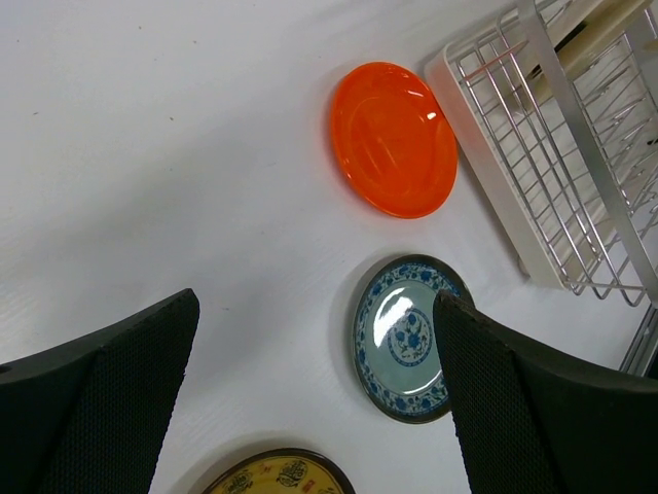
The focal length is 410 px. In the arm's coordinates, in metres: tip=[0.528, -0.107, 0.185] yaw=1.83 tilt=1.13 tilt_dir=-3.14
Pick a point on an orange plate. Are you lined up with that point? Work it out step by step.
Orange plate: pixel (392, 133)
Going straight down, the gripper lands at: (213, 309)
Gap right in the picture ≈ 0.157 m
Gap up in the picture ≈ 0.171 m
Picture right, in the arm's axes = (cos(yaw), sin(yaw)) = (cos(1.83), sin(1.83)) = (-0.256, 0.967)
Picture up, in the arm's axes = (-sin(yaw), cos(yaw)) = (-0.967, -0.256)
Move = gap right · picture right + gap up · picture up = 0.157 · (-0.256, 0.967) + 0.171 · (-0.967, -0.256) = (-0.206, 0.108) m
Goal = tip + move = (0.528, -0.107) + (-0.206, 0.108) = (0.322, 0.001) m
Distance to move = √((-0.206)² + 0.108²) = 0.233 m
Lined up (within 0.02 m)? 0.233 ≥ 0.02, so no
